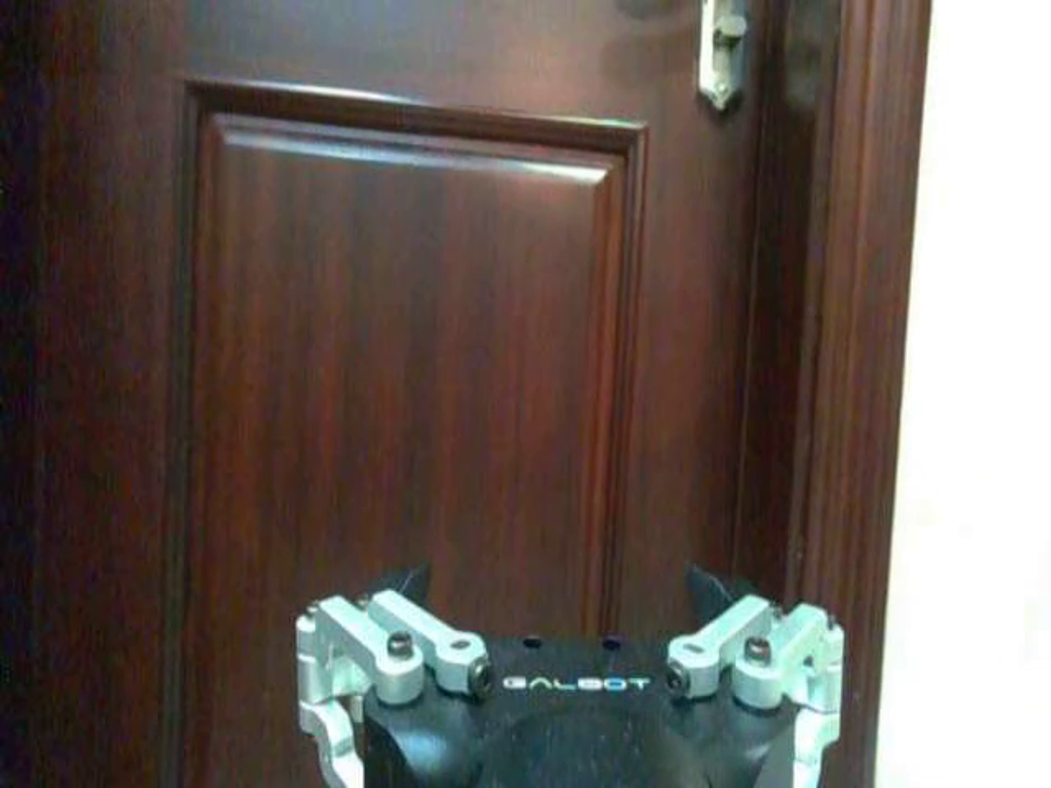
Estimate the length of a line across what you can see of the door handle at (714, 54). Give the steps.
True size ≈ 4.4 cm
Opposite edges: (698, 54), (744, 56)
Apparent size = sqrt((744 - 698)^2 + (56 - 54)^2) = 46 px
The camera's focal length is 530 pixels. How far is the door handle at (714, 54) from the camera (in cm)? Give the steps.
Depth = focal length * true size / apparent size = 530 * 4.4 / 46 = 50.7 cm
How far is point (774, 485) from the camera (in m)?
0.463
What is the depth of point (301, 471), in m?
0.508
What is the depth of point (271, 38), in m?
0.494
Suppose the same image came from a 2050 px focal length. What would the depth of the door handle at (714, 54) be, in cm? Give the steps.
Depth = focal length * true size / apparent size = 2050 * 4.4 / 46 = 196.1 cm
